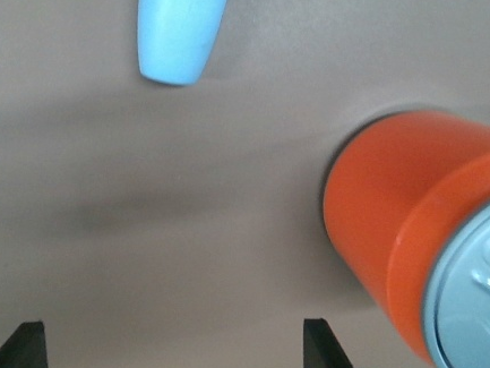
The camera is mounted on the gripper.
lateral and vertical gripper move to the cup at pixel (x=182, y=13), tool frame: left by 0.2 in, then up by 6.3 in
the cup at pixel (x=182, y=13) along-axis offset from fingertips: 8.2 in
